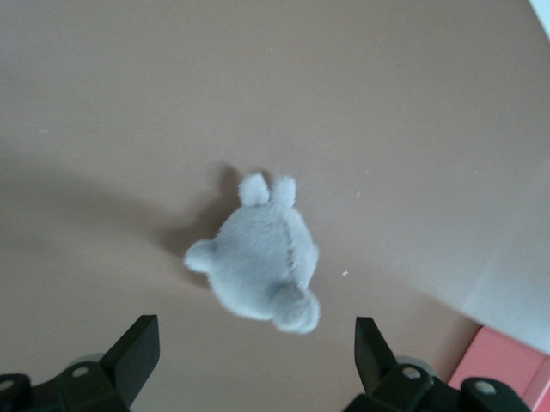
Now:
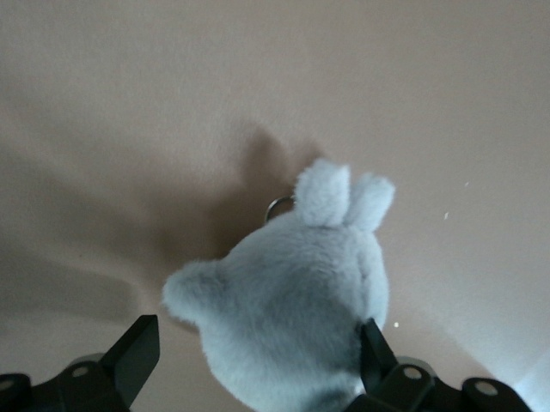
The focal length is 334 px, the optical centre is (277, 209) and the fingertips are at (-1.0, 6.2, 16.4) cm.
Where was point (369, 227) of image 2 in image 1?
[288, 203]
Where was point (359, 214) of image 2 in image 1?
[278, 197]
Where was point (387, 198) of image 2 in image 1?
[291, 185]
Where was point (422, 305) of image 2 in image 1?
[362, 256]
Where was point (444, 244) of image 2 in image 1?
[363, 212]
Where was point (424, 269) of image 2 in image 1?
[355, 232]
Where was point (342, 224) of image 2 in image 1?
[268, 203]
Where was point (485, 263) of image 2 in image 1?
[400, 220]
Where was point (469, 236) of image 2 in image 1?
[381, 204]
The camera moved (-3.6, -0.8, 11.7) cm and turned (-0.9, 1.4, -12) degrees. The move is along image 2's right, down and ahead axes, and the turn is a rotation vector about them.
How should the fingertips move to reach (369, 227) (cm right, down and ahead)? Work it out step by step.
Match in image 1: (288, 203)
Lens distortion: small
Corrected for the turn = (288, 203) rotated by (0.9, -1.4, 12) degrees = (281, 199)
Parallax in x = 281 - 369 = -88 px
Pixels from centre = 281 - 277 = 4 px
Depth = (focal length * move right - pixels from centre * move ahead) / parallax = (334 * (-3.6) - 4 * 11.7) / (-88) = (-1202.4 - 46.8) / (-88) = -1249.2 / (-88) = 14.2 cm
Right of the camera = (x - centre x) * depth / focal length = (369 - 277) * 14.2 / 334 = 3.9 cm
Down from the camera = (y - centre y) * depth / focal length = (227 - 209) * 14.2 / 334 = 0.8 cm
Offset = (right, down, depth) - fingertips = (3.9, 0.8, 14.2) - (-1.0, 6.2, 16.4) = (4.9, -5.4, -2.2) cm
Is that point where the fingertips would close? no
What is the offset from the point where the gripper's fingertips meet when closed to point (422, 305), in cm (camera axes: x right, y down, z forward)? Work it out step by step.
Match in image 1: (362, 256)
Lens distortion: small
Corrected for the turn = (362, 256) rotated by (0.9, -1.4, 12) degrees = (342, 266)
Parallax in x = 342 - 422 = -80 px
Pixels from centre = 342 - 277 = 65 px
Depth = (focal length * move right - pixels from centre * move ahead) / parallax = (334 * (-3.6) - 65 * 11.7) / (-80) = (-1202.4 - 760.5) / (-80) = -1962.9 / (-80) = 24.5 cm
Right of the camera = (x - centre x) * depth / focal length = (422 - 277) * 24.5 / 334 = 10.6 cm
Down from the camera = (y - centre y) * depth / focal length = (305 - 209) * 24.5 / 334 = 7.0 cm
Offset = (right, down, depth) - fingertips = (10.6, 7.0, 24.5) - (-1.0, 6.2, 16.4) = (11.6, 0.8, 8.1) cm
Is that point where the fingertips would close? no
